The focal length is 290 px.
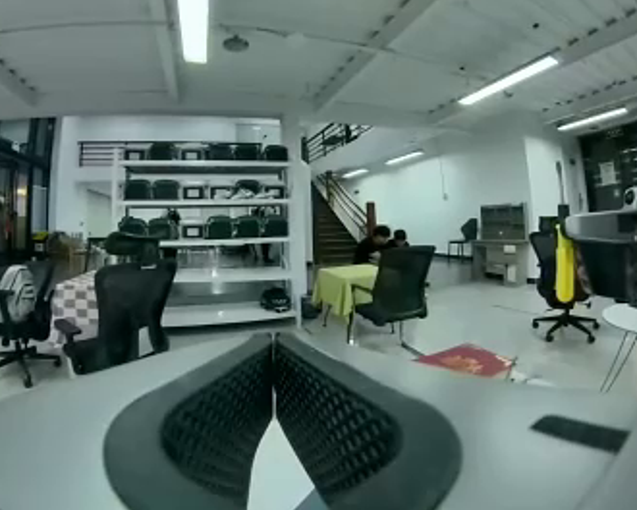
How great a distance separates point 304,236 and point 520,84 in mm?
3696

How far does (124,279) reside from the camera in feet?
4.222

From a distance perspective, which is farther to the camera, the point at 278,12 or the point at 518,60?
the point at 518,60

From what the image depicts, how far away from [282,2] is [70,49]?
2107 millimetres

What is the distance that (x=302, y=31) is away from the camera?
212.2 cm

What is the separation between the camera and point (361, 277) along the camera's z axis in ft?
9.474

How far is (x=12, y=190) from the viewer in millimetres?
3547

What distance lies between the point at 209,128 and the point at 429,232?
5.009 m

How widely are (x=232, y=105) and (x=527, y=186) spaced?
16.044 feet

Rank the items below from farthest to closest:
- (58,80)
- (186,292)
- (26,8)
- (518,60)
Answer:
(186,292), (518,60), (58,80), (26,8)

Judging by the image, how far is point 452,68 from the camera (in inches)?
115.06

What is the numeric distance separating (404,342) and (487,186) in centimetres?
381.8

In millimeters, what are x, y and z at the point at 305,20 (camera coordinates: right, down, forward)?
(-42, -1955, 1959)

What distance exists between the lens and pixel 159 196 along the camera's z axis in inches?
108.08

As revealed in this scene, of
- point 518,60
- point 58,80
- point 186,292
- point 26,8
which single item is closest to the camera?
point 26,8

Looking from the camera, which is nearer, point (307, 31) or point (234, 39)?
point (234, 39)

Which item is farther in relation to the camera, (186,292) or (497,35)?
(186,292)

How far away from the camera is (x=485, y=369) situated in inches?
26.38

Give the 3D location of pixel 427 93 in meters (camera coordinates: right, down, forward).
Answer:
(1.627, -2.201, 3.678)

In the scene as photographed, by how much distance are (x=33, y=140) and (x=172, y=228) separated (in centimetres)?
430.0

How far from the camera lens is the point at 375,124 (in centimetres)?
413.6

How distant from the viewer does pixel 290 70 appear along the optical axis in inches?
110.88

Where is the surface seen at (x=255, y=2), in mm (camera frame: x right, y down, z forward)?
(-427, -1919, 1673)
